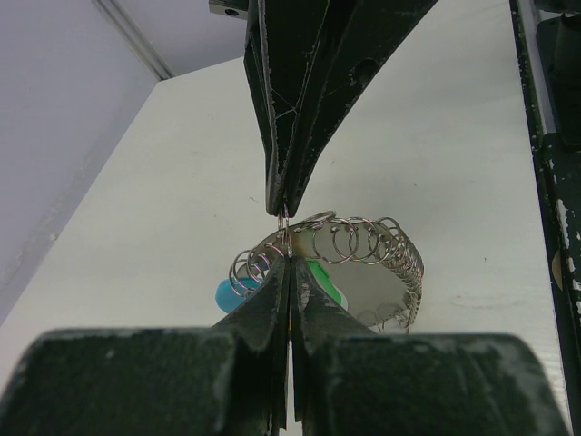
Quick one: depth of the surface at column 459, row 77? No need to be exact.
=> Approx. 0.43m.
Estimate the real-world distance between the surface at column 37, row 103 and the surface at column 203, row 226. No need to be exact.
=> Approx. 0.41m.
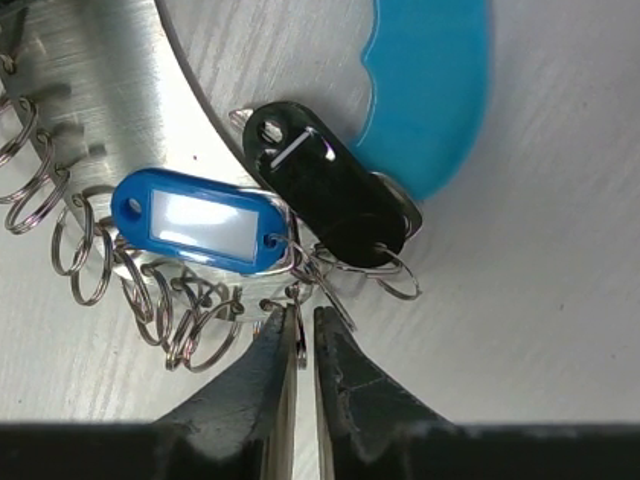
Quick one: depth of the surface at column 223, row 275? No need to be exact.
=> Approx. 0.17m.
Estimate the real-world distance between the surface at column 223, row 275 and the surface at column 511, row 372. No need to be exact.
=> Approx. 0.08m.
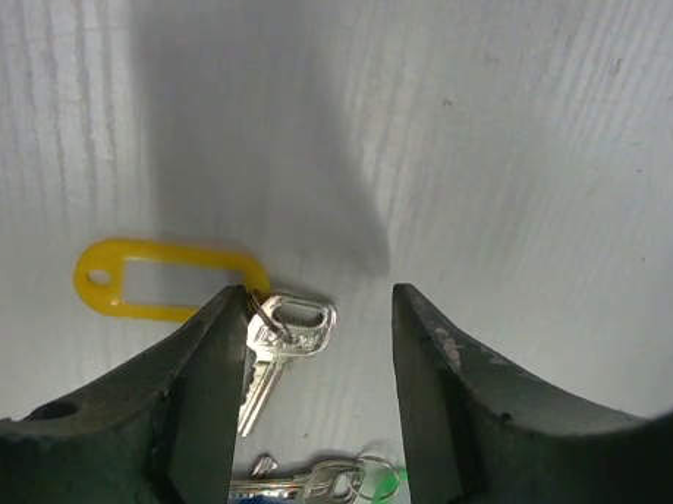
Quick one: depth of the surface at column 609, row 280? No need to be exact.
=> Approx. 0.17m.
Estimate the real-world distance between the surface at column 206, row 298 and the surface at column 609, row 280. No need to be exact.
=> Approx. 0.12m.
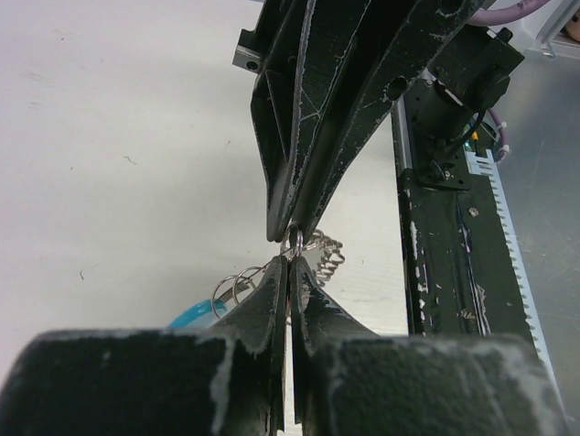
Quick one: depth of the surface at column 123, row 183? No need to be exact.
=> Approx. 0.37m.
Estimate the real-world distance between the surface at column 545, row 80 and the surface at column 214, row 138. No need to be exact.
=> Approx. 0.56m.
